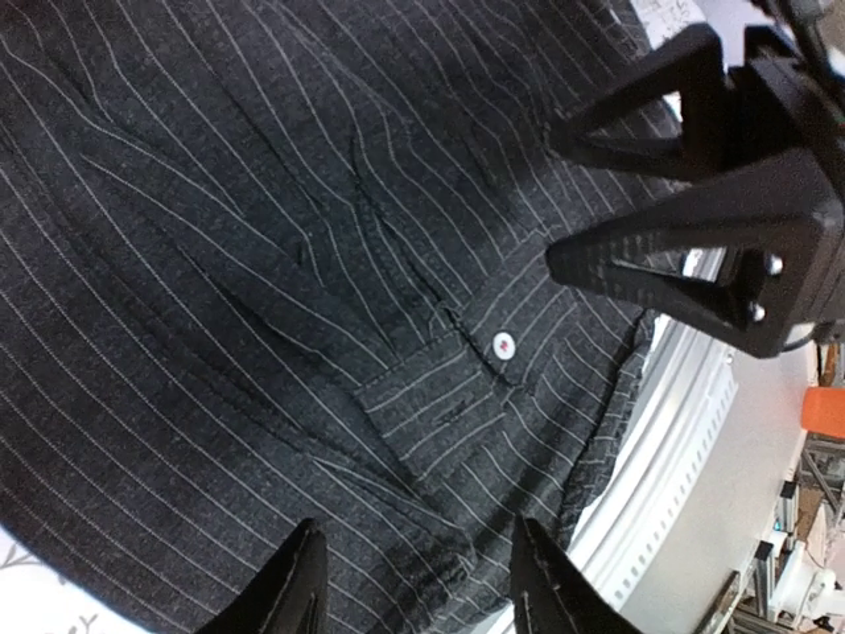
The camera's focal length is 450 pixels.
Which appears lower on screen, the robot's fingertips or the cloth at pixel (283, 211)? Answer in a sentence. The robot's fingertips are lower in the photo.
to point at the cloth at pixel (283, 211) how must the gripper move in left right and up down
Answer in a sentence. To point right at the cloth, I need to shift 4.6 centimeters left and 5.5 centimeters up.
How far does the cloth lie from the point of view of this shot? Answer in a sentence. The picture puts the cloth at a depth of 14.4 centimeters.
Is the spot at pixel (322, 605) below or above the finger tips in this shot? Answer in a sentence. The spot at pixel (322, 605) appears below the finger tips in the shot.
